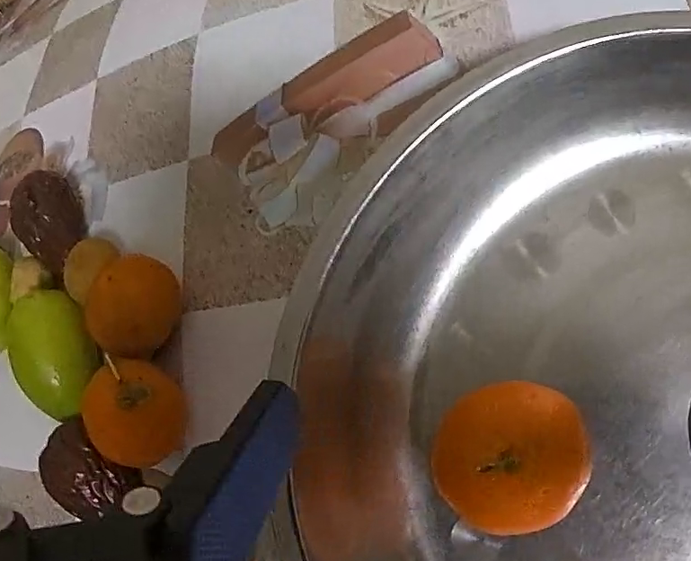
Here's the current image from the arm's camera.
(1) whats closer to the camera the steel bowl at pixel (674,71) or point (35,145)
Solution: the steel bowl at pixel (674,71)
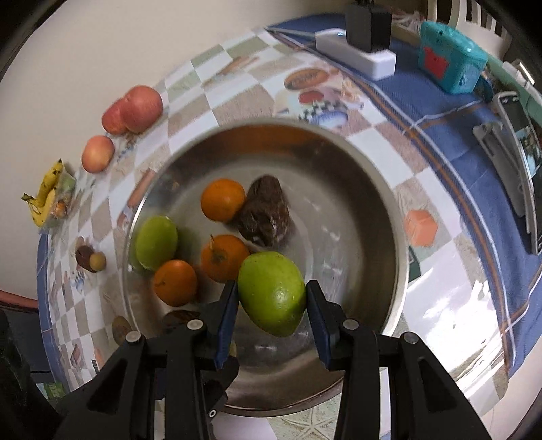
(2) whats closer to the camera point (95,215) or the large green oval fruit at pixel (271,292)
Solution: the large green oval fruit at pixel (271,292)
